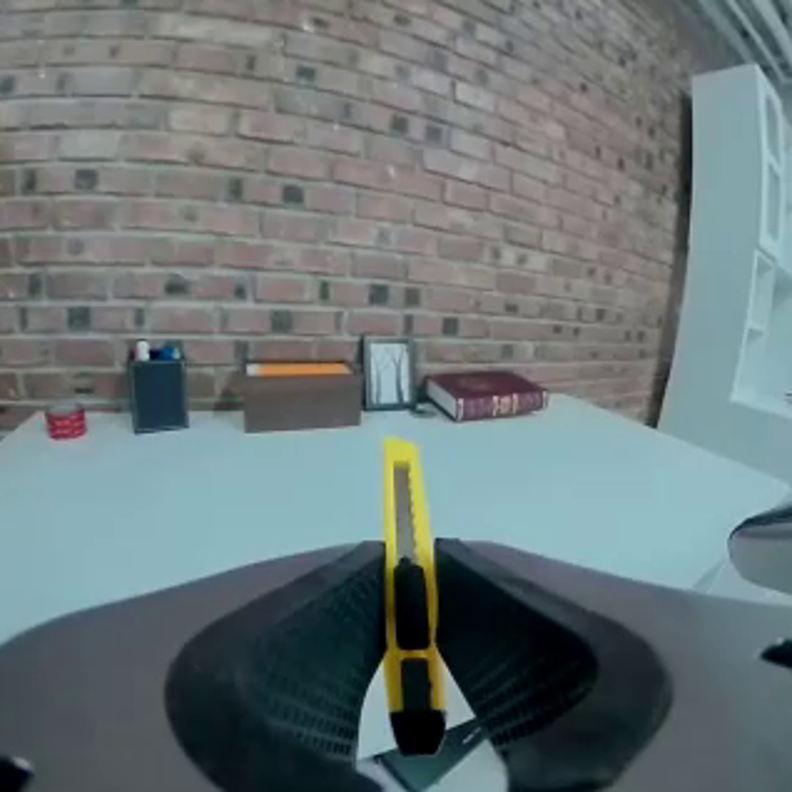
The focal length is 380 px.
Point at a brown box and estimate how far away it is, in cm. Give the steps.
Pixel: (277, 404)
Endpoints: (245, 405), (360, 399)
Span in pixels = sqrt((360 - 245)^2 + (405 - 399)^2) = 115 px
Actual span: about 19.0 cm
Distance = focal length * actual span / span in pixels = 380 * 19.0 / 115 = 62.8 cm
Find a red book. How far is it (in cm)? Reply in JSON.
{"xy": [471, 394], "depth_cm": 73.5}
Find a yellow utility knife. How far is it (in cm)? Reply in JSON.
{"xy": [417, 683], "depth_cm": 8.8}
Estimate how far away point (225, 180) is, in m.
0.590
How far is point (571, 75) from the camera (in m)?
0.865
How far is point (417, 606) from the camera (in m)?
0.099
